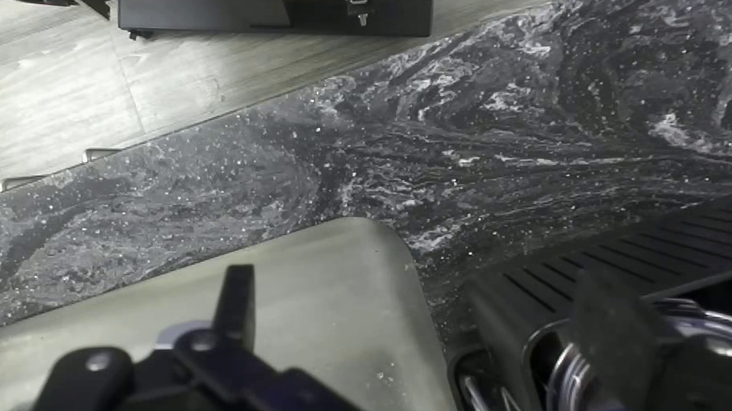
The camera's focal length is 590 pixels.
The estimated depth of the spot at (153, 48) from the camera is 1.246 m.
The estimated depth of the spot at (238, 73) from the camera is 1.261 m.
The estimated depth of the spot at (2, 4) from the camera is 1.226 m.
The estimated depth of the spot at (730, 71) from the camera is 0.383 m.
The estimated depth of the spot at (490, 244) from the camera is 0.388 m.
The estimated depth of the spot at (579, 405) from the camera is 0.243 m.
